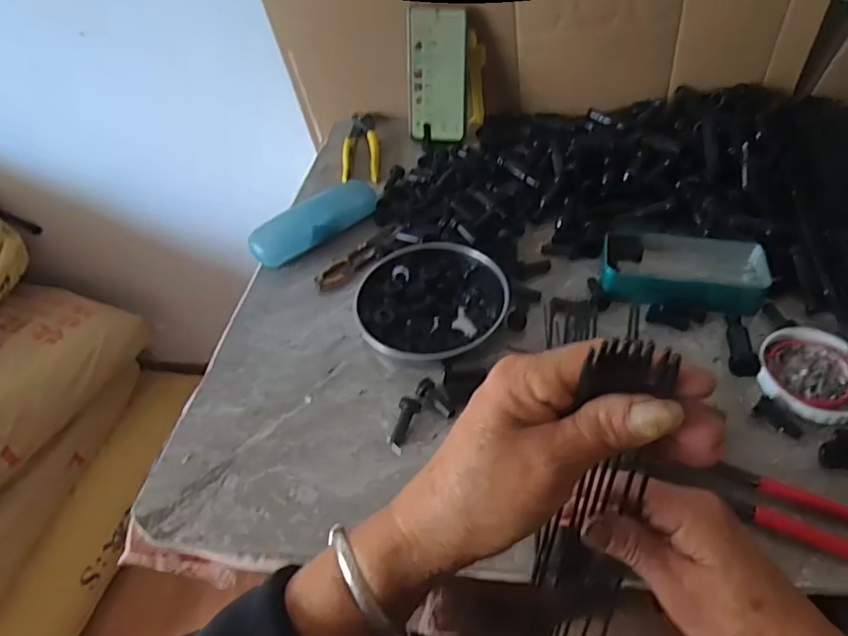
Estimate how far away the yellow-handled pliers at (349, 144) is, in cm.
71.7
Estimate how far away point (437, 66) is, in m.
0.702
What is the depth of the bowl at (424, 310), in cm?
50.5
